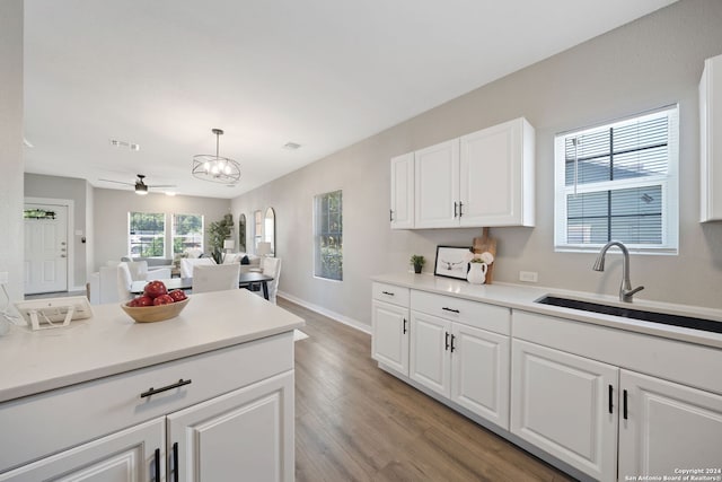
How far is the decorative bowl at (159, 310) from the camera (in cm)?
112.1
